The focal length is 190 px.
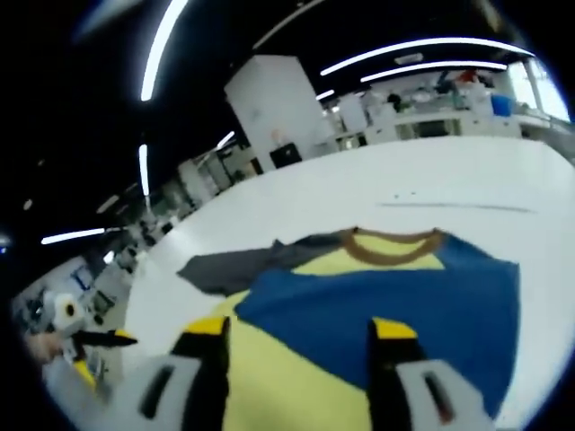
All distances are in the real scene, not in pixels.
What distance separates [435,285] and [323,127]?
2598 millimetres

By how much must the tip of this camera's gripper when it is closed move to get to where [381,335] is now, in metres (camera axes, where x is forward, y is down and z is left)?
(-0.043, 0.001, -0.035)

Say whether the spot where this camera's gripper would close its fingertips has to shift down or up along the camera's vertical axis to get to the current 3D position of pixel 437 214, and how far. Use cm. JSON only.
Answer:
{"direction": "up", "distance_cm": 8.3}

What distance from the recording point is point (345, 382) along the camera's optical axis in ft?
0.360

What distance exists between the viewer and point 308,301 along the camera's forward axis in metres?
0.202

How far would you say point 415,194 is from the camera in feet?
0.988

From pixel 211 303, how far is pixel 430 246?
335 mm

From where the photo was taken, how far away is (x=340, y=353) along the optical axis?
13.5 cm

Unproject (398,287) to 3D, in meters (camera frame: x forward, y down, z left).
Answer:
(0.163, 0.056, -0.102)

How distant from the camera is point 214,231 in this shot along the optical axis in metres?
0.647

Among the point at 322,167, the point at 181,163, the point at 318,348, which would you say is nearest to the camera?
the point at 318,348

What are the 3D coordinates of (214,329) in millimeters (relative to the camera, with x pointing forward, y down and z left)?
(81, 50, 42)

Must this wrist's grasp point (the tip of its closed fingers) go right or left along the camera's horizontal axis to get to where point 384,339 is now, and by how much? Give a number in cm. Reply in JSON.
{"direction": "right", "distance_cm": 3.5}

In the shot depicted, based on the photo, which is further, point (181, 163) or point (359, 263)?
point (181, 163)

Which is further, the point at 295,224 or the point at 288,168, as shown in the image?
the point at 288,168

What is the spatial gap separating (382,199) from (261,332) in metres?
0.311

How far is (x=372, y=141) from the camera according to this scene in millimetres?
1912

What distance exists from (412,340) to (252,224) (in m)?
0.498

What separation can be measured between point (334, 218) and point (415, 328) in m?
0.258

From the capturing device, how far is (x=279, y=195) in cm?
67.6

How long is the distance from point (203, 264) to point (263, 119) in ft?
9.194

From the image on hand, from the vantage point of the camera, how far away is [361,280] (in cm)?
19.3

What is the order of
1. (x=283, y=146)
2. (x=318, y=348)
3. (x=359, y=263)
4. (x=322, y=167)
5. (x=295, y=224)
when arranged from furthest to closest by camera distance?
(x=283, y=146)
(x=322, y=167)
(x=295, y=224)
(x=359, y=263)
(x=318, y=348)

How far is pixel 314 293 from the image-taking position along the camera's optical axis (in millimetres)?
209

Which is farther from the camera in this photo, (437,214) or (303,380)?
(437,214)

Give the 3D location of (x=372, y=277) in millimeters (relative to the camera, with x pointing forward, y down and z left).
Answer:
(189, 50, -82)

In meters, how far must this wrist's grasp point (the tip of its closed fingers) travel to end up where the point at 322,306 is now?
0.067
